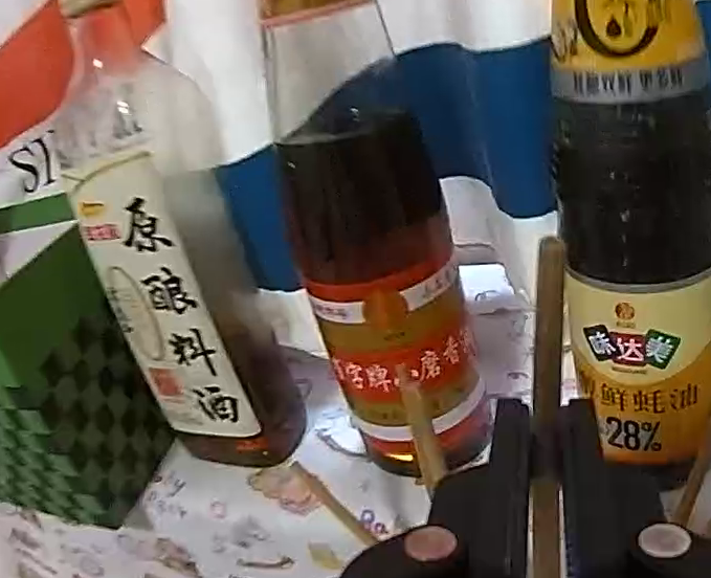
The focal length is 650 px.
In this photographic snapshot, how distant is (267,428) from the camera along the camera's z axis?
0.300 m

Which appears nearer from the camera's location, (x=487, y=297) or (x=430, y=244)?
(x=430, y=244)

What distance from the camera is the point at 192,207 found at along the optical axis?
0.847 ft

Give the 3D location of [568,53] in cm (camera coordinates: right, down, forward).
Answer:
(5.8, -6.8, 16.7)

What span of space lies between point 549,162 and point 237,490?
209 mm

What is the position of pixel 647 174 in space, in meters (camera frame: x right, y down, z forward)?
(0.083, -0.033, 0.168)

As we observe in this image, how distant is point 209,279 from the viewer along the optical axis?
26.9 cm

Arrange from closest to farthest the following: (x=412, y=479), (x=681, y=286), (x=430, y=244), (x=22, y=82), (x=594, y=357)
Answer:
1. (x=681, y=286)
2. (x=594, y=357)
3. (x=430, y=244)
4. (x=412, y=479)
5. (x=22, y=82)

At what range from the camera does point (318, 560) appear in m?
0.281

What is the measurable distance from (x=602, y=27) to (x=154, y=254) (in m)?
0.190

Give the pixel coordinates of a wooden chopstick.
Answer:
(548,341)

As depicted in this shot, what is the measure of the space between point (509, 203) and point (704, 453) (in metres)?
0.119

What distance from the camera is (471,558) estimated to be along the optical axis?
7.6cm

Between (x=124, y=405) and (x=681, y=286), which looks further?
(x=124, y=405)

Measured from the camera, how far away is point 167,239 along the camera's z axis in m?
0.252

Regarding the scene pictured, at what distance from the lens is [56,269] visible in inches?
10.84

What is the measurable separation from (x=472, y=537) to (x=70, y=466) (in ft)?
0.822

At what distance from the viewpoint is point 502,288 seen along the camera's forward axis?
32.4 cm
